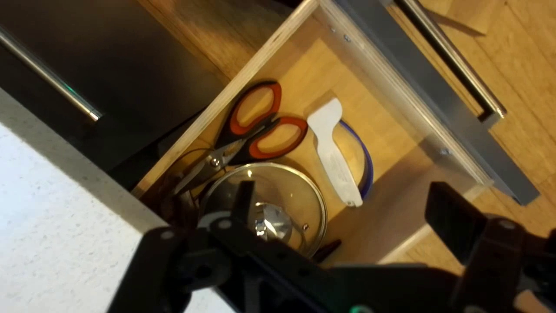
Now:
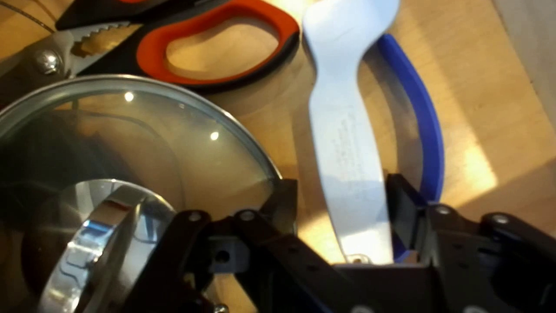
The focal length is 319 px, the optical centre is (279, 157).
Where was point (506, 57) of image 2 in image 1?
[394, 110]
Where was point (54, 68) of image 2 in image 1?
[215, 167]
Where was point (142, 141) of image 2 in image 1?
[258, 185]
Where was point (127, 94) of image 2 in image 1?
[249, 170]
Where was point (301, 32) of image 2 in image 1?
[308, 125]
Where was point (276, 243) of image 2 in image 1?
on the gripper
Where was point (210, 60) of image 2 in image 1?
[272, 142]
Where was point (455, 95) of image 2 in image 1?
[378, 130]
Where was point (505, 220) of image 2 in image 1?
on the gripper
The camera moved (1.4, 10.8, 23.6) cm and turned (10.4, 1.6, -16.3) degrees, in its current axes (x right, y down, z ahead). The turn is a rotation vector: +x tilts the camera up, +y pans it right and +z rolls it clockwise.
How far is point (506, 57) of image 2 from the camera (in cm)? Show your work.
In image 1: (394, 110)
Lens distortion: small
Corrected for the turn = (394, 110) rotated by (-10.4, -1.6, 16.3) degrees = (384, 200)
Shift in y = 200 - 57 = 143 px
Pixels from centre = 200 - 157 = 43 px
Depth = (focal length × move down - pixels from centre × move ahead) / shift = (319 × 10.8 - 43 × 23.6) / 143 = (3445.2 - 1014.8) / 143 = 2430.4 / 143 = 17.0 cm
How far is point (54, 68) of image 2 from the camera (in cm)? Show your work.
In image 1: (215, 167)
Lens distortion: small
Corrected for the turn = (215, 167) rotated by (-10.4, -1.6, 16.3) degrees = (196, 205)
Shift in x = 196 - 54 = 142 px
Pixels from centre = 196 - 279 = -83 px
Depth = (focal length × move right - pixels from centre × move ahead) / shift = (319 × 1.4 - (-83) × 23.6) / 142 = (446.6 - (-1958.8)) / 142 = 2405.4 / 142 = 16.9 cm
